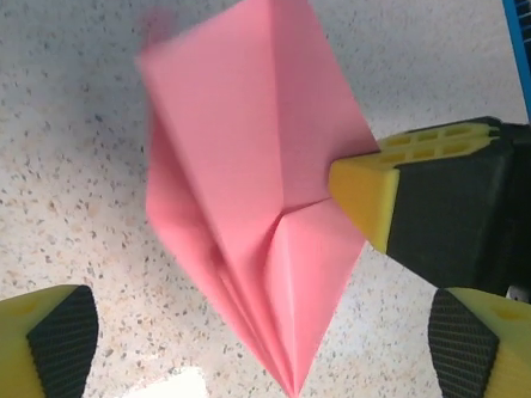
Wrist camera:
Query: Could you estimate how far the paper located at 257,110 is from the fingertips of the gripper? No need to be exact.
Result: 11 centimeters
